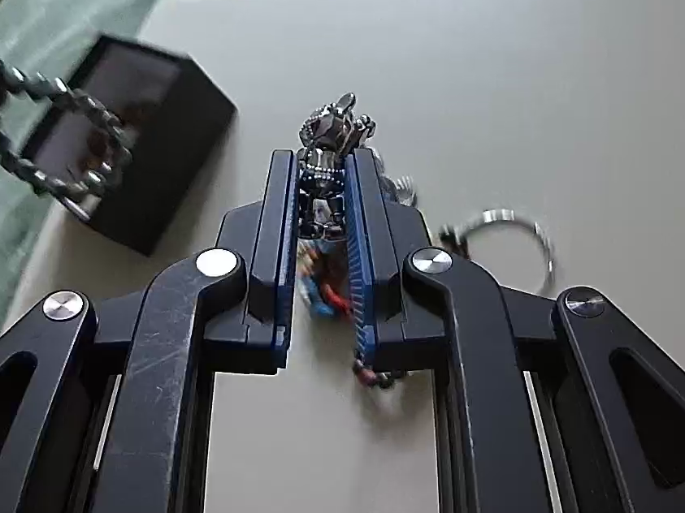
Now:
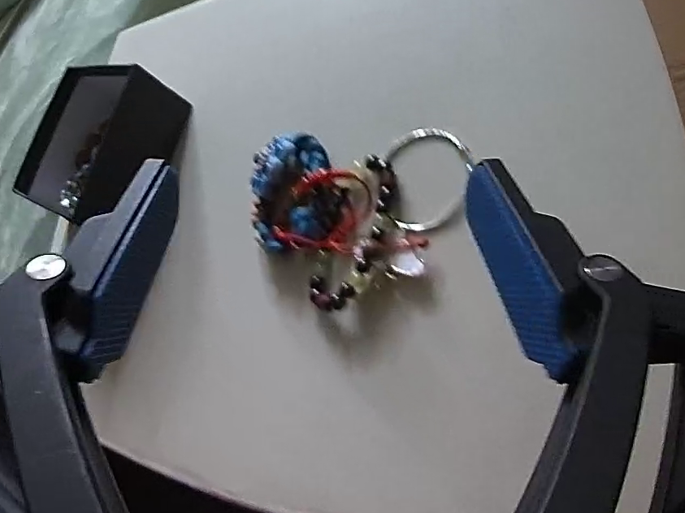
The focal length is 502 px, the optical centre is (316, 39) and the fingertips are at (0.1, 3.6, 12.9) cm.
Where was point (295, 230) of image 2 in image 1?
[349, 295]
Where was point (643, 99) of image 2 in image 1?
out of view
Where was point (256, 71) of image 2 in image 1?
[318, 90]
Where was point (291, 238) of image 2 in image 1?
[345, 304]
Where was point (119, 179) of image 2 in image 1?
[153, 172]
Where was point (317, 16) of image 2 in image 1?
[398, 44]
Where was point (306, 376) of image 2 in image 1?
[332, 447]
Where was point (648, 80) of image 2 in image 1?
out of view
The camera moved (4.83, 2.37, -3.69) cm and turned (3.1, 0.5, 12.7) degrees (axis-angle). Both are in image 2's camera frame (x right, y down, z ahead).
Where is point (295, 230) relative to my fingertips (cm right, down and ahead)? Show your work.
Same point in image 1: (349, 295)
Lens distortion: too large to triangulate
Estimated depth ≈ 23.2 cm
Right of the camera ≈ -1.0 cm
Down from the camera ≈ 9.3 cm
From the fingertips = (right, down, depth) - fingertips = (-1.0, 9.3, 23.2) - (0.1, 3.6, 12.9) = (-1.1, 5.7, 10.3) cm
Between the fingers? no
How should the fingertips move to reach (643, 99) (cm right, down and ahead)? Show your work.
Same point in image 1: out of view, so can't triangulate
Estimated depth ≈ 18.0 cm
Right of the camera ≈ 14.0 cm
Down from the camera ≈ 2.5 cm
From the fingertips = (right, down, depth) - fingertips = (14.0, 2.5, 18.0) - (0.1, 3.6, 12.9) = (13.9, -1.1, 5.1) cm
Between the fingers? no
